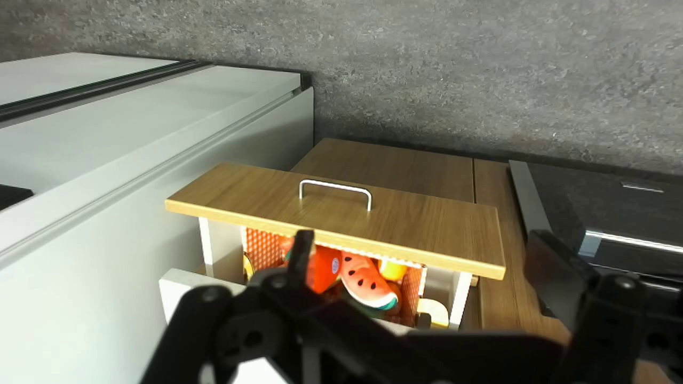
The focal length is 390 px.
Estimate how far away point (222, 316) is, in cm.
10.0
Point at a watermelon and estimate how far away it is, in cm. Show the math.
Pixel: (366, 286)
Opposite edges: (349, 292), (378, 272)
Size in the image = √((378 − 349)² + (292 − 272)²) = 35 px
Actual size ≈ 5.1 cm
Distance = focal length × actual size ÷ size in the image = 390 × 5.1 ÷ 35 = 56.8 cm
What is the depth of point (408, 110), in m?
1.234
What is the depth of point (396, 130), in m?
1.275
